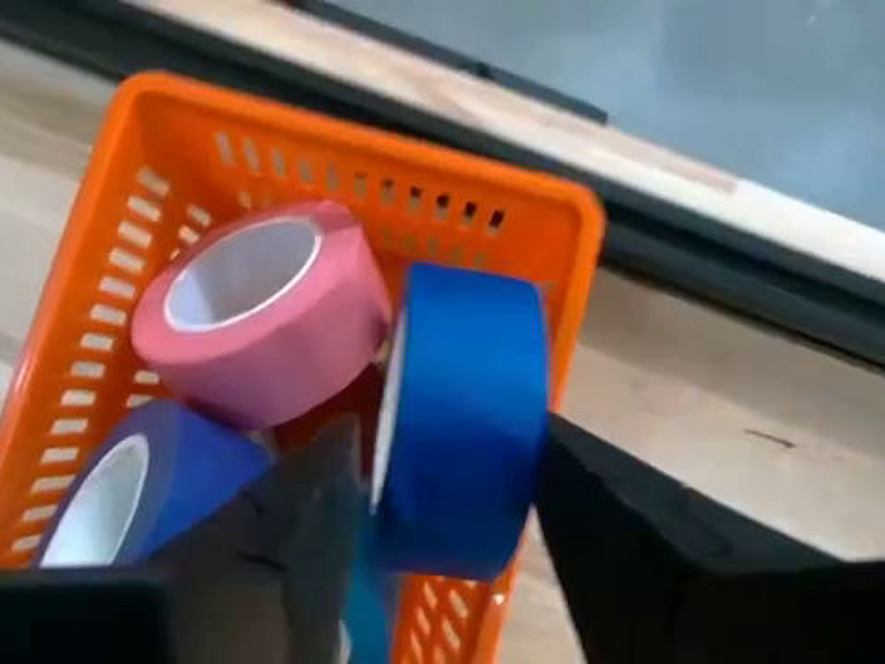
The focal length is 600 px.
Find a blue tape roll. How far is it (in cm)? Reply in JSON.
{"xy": [463, 412], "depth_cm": 9.0}
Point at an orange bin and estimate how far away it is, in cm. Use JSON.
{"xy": [209, 154], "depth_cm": 14.7}
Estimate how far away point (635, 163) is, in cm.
17.4
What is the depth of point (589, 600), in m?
0.08
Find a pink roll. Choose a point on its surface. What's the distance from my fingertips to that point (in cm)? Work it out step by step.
Where the fingertips would meet: at (452, 435), depth ≈ 10.9 cm
Pink roll: at (262, 320), depth ≈ 12.8 cm
Ahead = object depth − fingertip depth = 12.8 − 10.9 = 1.9 cm
Right of the fingertips ≈ -3.9 cm
Down from the fingertips ≈ -2.1 cm
Total distance = √(ahead² + right² + down²) = √(1.9² + (-3.9)² + (-2.1)²) = 4.8 cm
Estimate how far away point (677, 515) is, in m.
0.07
